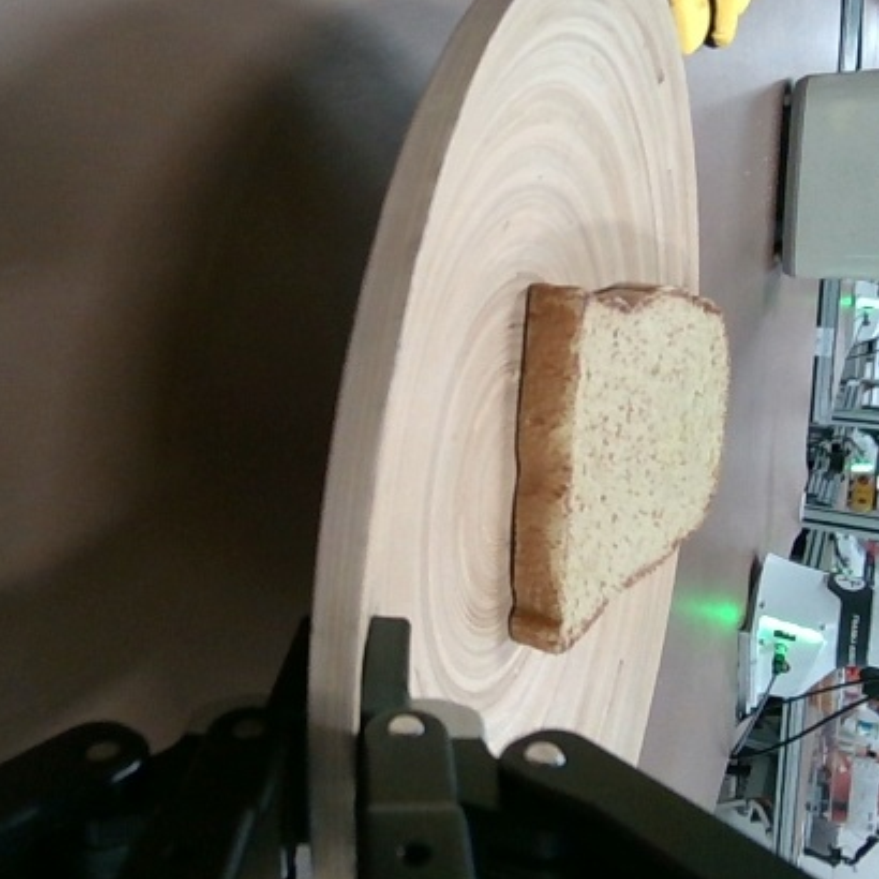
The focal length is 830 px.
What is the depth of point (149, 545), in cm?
18.5
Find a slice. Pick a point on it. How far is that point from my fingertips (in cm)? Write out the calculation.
Where the fingertips would meet: pixel (349, 698), depth ≈ 16.4 cm
Slice: pixel (624, 363), depth ≈ 26.9 cm
Forward = object depth − fingertip depth = 26.9 − 16.4 = 10.5 cm
Right of the fingertips ≈ 8.3 cm
Down from the fingertips ≈ -6.9 cm
Total distance = √(forward² + right² + down²) = √(10.5² + 8.3² + (-6.9)²) = 15.1 cm
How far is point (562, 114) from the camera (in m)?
0.227
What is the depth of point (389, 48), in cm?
25.6
